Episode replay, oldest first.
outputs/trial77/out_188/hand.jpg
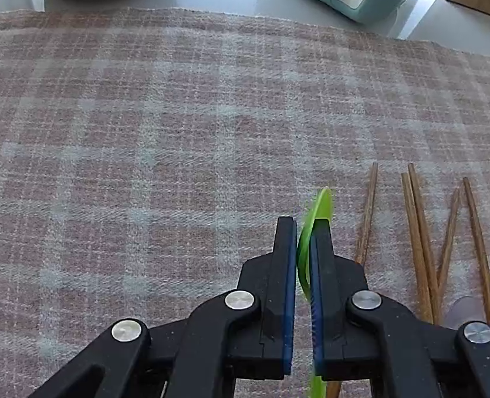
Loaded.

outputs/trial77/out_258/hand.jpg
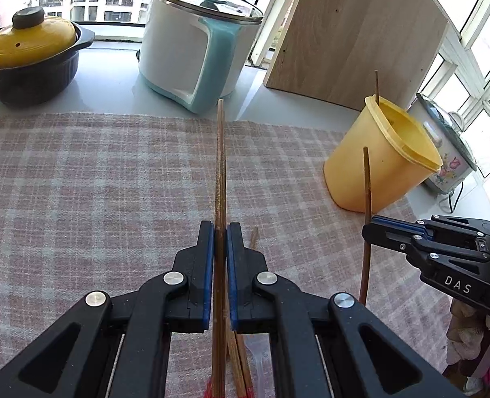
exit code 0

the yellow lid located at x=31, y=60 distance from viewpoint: 7 inches
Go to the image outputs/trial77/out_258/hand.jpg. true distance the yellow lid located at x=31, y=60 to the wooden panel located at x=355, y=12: 22 inches
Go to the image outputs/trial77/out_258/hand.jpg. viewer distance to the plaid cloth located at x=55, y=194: 8 inches
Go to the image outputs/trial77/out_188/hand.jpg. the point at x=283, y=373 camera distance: 3 inches
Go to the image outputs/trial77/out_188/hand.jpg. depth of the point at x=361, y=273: 4 inches
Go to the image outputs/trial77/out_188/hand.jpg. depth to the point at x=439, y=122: 10 inches
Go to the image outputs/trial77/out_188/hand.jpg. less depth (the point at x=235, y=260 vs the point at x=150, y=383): the point at x=150, y=383
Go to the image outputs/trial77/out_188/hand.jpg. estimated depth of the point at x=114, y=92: 9 inches
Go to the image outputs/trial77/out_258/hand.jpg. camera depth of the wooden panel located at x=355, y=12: 15 inches
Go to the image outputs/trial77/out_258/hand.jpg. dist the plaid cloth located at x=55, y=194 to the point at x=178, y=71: 9 inches
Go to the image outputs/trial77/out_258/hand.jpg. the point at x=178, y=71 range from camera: 11 inches
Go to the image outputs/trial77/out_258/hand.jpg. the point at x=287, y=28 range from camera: 15 inches
